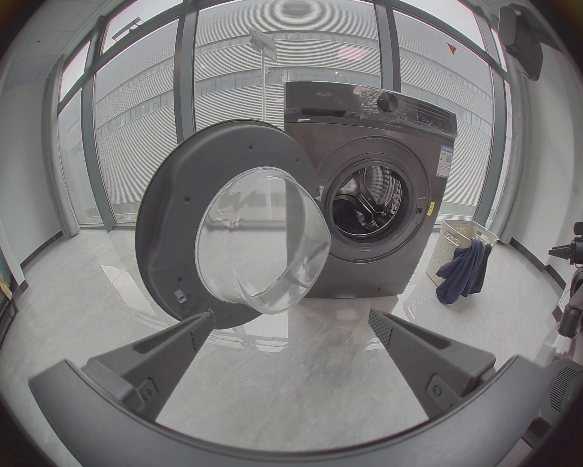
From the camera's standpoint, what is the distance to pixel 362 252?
608 mm

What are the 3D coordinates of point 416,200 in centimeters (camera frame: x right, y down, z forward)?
(44.4, -11.7, 49.0)

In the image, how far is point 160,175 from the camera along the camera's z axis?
0.167 m

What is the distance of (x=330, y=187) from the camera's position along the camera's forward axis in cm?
49.3

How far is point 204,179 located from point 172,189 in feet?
0.152

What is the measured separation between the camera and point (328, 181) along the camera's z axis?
48.9 centimetres

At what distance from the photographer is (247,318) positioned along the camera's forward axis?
1.195 feet

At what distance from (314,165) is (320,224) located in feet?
0.662

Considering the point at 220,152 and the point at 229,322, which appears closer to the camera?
the point at 220,152

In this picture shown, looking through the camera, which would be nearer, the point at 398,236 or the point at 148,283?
the point at 148,283

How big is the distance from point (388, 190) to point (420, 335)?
86.7cm

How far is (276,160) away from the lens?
294 millimetres

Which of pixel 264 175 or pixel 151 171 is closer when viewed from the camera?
pixel 264 175

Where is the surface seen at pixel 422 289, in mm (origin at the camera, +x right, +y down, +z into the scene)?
(739, 321, 747)

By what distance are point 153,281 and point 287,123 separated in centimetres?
47.4

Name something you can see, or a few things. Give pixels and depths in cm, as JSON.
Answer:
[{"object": "open door", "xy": [174, 228], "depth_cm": 19.1}]

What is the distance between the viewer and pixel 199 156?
18.6 centimetres

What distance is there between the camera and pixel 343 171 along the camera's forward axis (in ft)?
1.535
